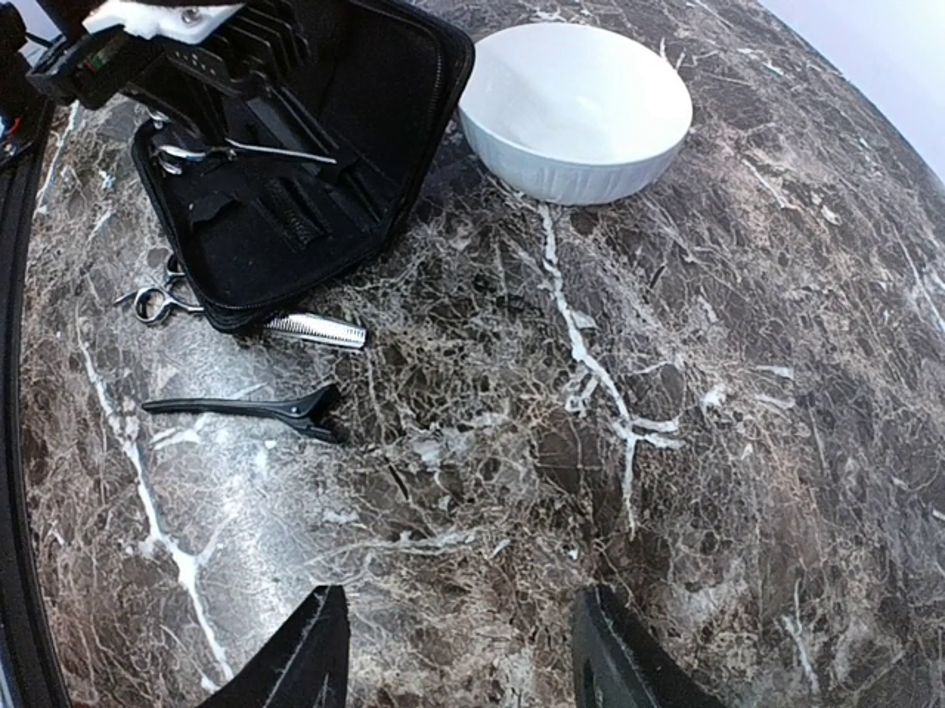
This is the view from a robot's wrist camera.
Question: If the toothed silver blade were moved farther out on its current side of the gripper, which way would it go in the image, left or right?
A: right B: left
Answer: B

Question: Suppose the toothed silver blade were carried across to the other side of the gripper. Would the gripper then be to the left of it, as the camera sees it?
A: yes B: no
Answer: A

